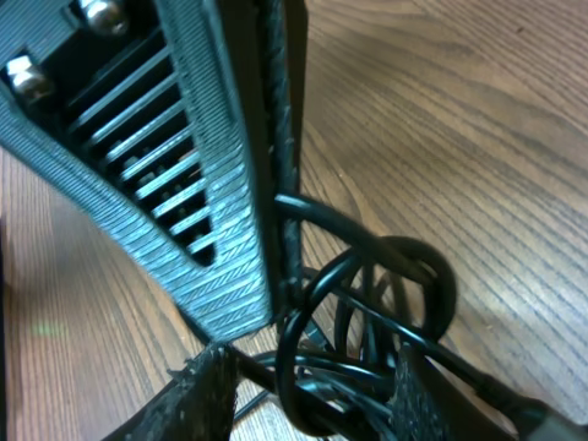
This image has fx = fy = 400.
Find the distance between the spot at (x=137, y=80) and the spot at (x=444, y=396).
A. 2.3 centimeters
B. 8.0 centimeters
C. 15.0 centimeters
D. 4.3 centimeters
B. 8.0 centimeters
How far apart, point to point, are the spot at (x=223, y=83) and the spot at (x=266, y=295)?
A. 7.4 centimeters
B. 3.8 centimeters
B. 3.8 centimeters
Tell which is farther away: the spot at (x=335, y=336) or the spot at (x=266, y=295).
A. the spot at (x=335, y=336)
B. the spot at (x=266, y=295)
A. the spot at (x=335, y=336)
The spot at (x=137, y=80) and the spot at (x=27, y=354): which of them is farther from the lens?
A. the spot at (x=27, y=354)
B. the spot at (x=137, y=80)
A. the spot at (x=27, y=354)
What's the straight distance from the spot at (x=297, y=211) over to the spot at (x=335, y=336)?
A. 16.1 centimeters
B. 25.0 centimeters
A. 16.1 centimeters
